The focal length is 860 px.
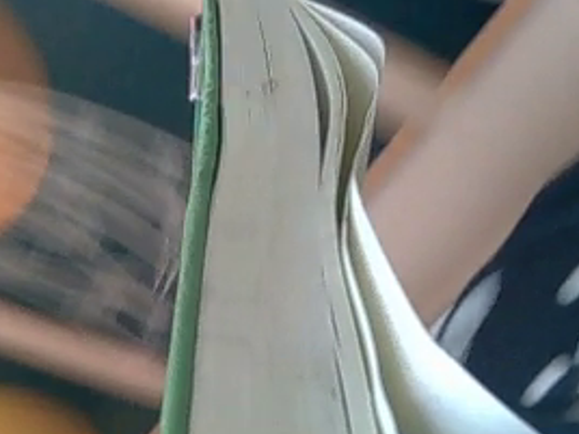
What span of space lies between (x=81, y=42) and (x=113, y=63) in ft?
0.08

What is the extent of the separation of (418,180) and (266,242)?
53.0 cm

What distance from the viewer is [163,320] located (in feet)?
2.29

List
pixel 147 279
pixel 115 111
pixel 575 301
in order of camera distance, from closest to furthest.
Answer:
pixel 575 301 < pixel 115 111 < pixel 147 279

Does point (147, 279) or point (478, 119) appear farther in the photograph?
point (147, 279)

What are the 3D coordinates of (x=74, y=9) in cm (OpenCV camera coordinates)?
(-12.9, -12.4, 51.9)

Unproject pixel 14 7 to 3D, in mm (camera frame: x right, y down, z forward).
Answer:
(-166, -125, 517)

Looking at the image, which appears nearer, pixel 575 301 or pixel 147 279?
pixel 575 301

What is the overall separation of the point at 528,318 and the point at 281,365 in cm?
40.0

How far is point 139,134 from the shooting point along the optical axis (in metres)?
0.58

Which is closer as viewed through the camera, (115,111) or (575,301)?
(575,301)

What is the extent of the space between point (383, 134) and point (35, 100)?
0.754ft

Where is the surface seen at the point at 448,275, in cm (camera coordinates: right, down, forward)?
(11.9, 4.5, 65.5)

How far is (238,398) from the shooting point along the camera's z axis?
0.215 ft

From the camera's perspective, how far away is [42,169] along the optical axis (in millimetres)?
598

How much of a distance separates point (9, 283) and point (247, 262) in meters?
0.64

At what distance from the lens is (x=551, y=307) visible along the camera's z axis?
0.43 meters

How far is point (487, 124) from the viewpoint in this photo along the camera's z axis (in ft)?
1.87

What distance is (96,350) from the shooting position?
72.6 centimetres

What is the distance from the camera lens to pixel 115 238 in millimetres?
640

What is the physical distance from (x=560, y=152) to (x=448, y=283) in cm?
13.4

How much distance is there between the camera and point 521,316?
17.80 inches

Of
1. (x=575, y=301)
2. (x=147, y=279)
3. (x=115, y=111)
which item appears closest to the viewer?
(x=575, y=301)
